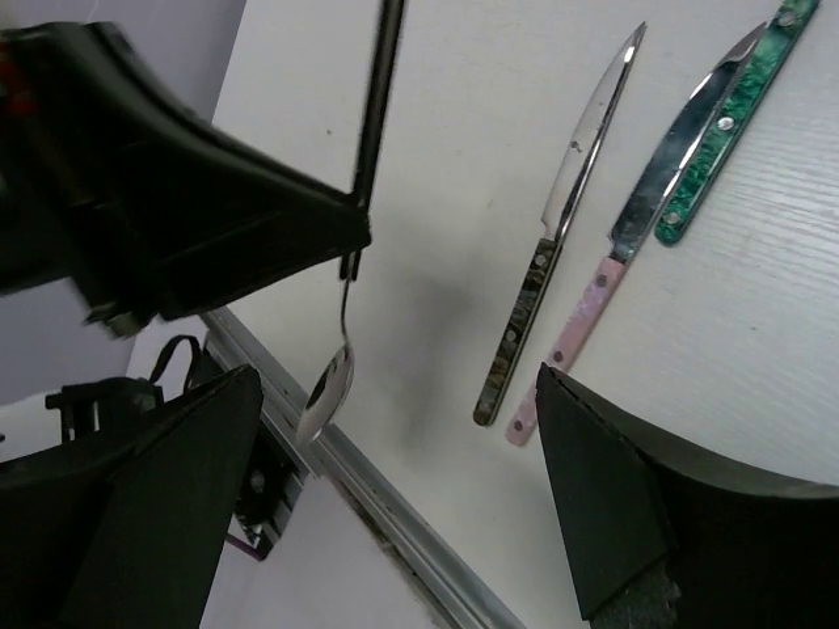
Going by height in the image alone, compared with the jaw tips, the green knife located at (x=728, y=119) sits higher.
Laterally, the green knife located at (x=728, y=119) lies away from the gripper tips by 14.4 centimeters right.
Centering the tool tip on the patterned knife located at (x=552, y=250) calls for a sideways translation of 7.9 centimeters right.
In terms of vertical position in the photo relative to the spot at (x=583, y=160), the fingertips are further down.
